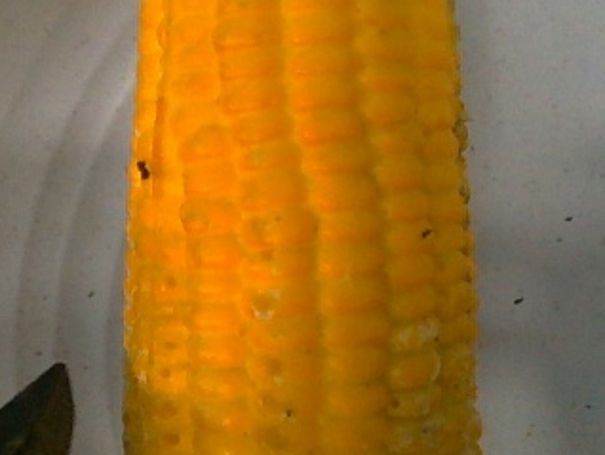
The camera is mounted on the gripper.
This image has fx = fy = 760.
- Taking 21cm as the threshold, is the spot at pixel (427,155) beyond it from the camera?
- no
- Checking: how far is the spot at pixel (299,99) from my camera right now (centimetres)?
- 8.3cm
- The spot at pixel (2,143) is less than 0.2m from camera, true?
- yes
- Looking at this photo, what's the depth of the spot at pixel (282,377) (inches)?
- 3.3in
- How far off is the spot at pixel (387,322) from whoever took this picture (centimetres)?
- 8.5cm
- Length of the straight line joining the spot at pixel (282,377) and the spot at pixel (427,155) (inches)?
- 1.2in
